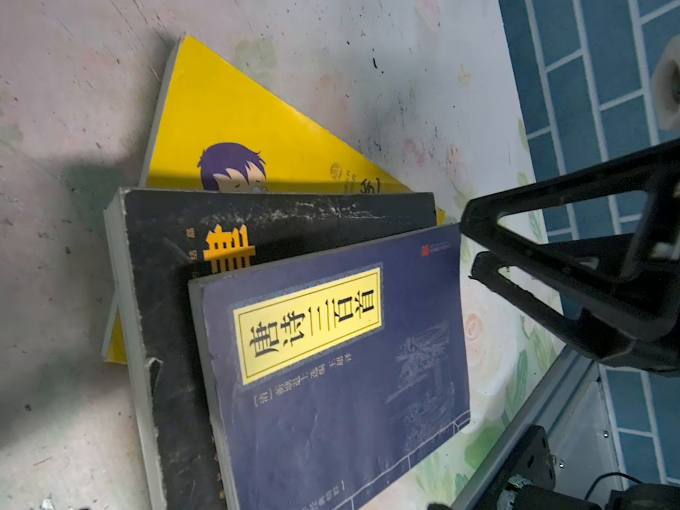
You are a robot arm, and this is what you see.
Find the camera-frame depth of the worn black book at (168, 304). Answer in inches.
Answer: Depth: 4.9 inches.
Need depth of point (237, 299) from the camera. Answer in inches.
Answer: 5.2 inches or so.
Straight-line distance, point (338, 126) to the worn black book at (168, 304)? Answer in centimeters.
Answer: Somewhere around 18.8 centimeters.
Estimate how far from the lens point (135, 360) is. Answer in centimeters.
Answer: 12.2 centimeters.
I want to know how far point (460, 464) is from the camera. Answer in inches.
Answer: Close to 13.1 inches.
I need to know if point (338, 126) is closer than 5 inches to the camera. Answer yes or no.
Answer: No
